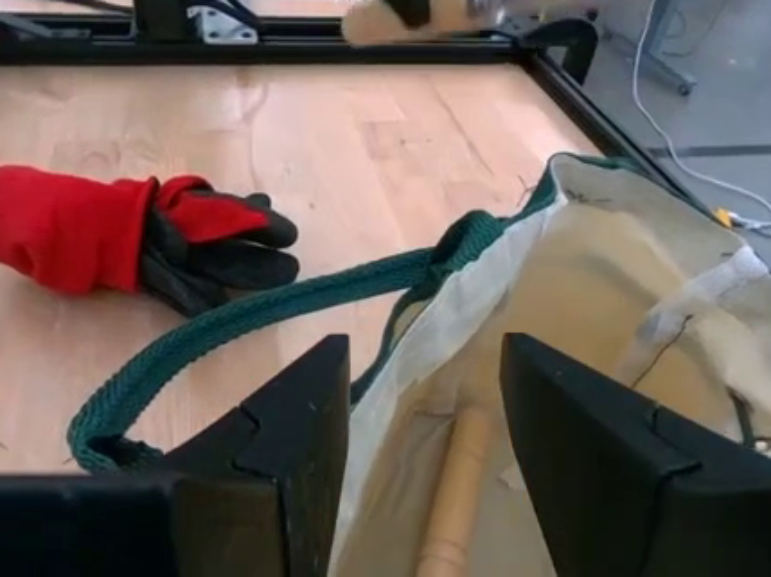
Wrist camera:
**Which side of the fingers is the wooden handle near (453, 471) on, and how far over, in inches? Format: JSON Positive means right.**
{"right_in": 1.1}

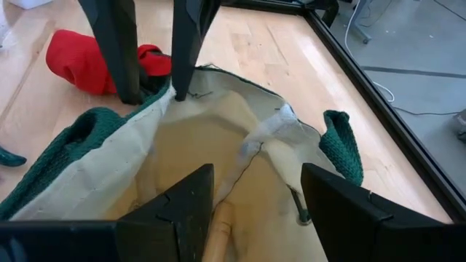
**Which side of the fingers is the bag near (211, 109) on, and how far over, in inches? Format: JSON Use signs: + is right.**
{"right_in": -1.0}

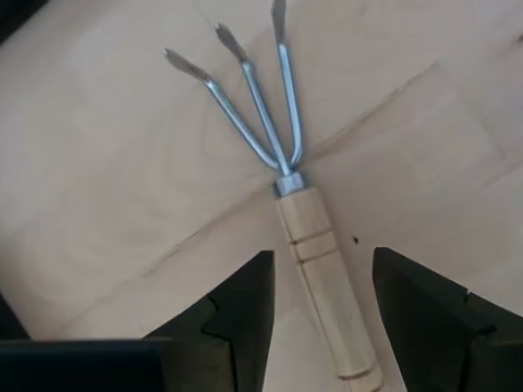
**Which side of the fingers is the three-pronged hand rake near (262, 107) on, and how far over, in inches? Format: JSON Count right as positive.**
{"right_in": -0.8}

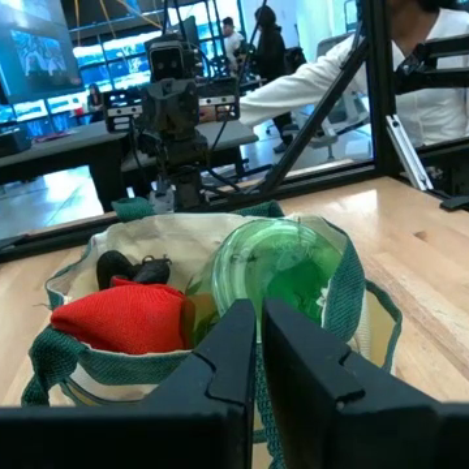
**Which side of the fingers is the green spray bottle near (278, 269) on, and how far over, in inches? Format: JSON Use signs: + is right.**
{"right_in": 0.7}

